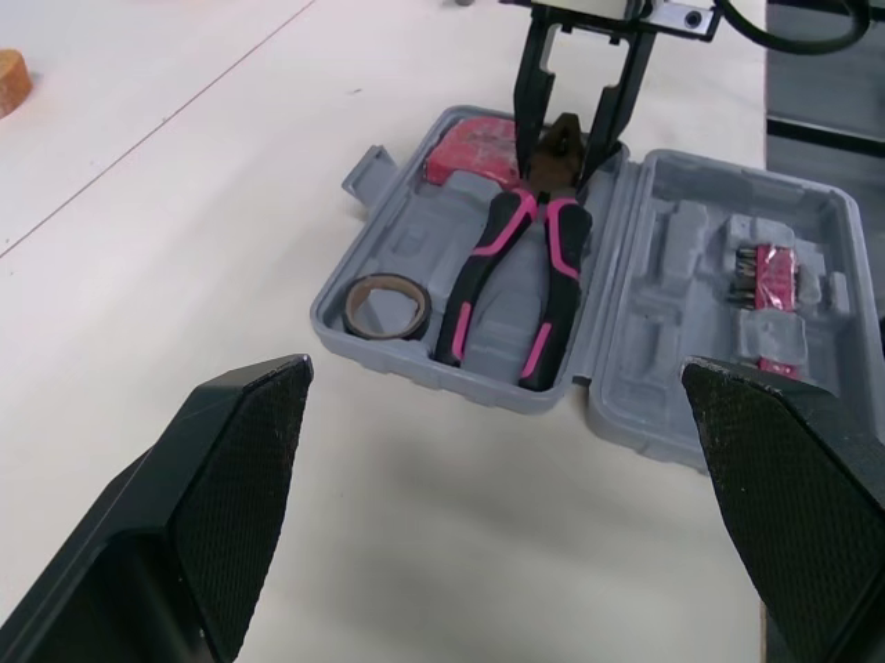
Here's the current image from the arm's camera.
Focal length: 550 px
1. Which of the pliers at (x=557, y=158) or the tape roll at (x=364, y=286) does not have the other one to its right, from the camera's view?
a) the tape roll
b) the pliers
b
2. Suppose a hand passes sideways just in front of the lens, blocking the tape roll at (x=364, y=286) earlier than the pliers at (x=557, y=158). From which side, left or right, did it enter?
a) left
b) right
a
